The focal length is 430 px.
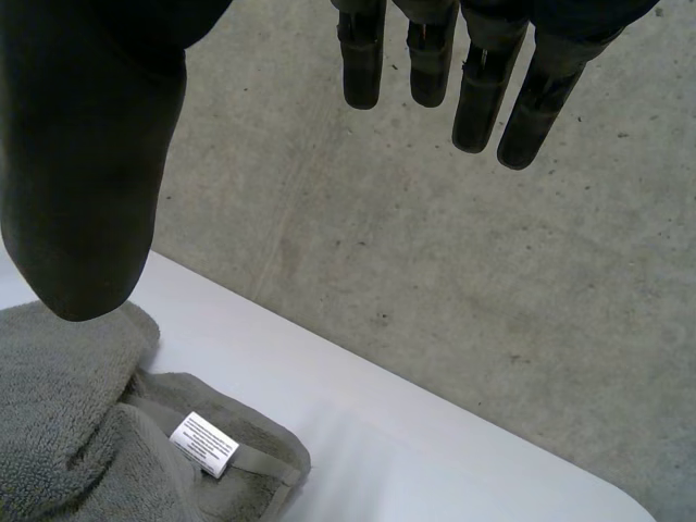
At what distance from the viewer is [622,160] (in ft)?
1.843

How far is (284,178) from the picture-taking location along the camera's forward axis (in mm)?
685

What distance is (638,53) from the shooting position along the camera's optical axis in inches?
21.37

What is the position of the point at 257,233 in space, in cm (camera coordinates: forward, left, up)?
(70.8, 14.3, 4.0)

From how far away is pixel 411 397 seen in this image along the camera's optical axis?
0.622 meters

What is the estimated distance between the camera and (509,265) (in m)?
0.614

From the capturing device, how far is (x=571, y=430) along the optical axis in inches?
24.30

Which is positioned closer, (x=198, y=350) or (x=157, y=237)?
(x=198, y=350)

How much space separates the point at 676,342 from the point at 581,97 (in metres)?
0.352

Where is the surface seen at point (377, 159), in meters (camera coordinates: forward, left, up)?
(0.644, -0.051, 0.147)

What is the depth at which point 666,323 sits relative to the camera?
0.570 metres

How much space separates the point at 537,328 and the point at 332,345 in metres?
0.307

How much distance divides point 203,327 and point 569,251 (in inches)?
20.17

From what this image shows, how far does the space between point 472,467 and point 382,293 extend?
26.7 centimetres

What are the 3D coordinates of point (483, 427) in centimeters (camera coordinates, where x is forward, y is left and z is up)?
(61.9, -20.2, -24.8)

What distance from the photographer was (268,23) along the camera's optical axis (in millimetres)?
662

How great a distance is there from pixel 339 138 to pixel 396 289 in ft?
0.810

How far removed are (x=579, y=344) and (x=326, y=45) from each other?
0.571 m

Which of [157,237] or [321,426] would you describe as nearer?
[321,426]

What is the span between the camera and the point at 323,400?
1.717 ft

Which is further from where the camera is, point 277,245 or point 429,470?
point 277,245
